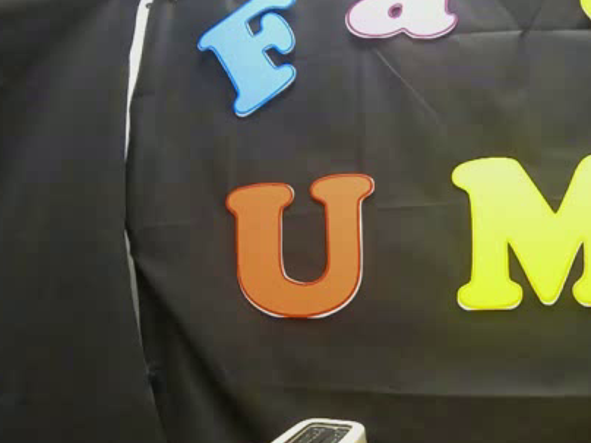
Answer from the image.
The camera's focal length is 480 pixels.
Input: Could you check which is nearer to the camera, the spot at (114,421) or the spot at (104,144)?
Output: the spot at (114,421)
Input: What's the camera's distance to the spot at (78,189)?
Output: ~1035 mm
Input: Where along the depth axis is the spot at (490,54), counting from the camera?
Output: ~781 mm
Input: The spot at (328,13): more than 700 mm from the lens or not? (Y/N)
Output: Y
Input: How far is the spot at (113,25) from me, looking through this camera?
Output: ~1166 mm
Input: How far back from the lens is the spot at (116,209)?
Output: ~1091 mm
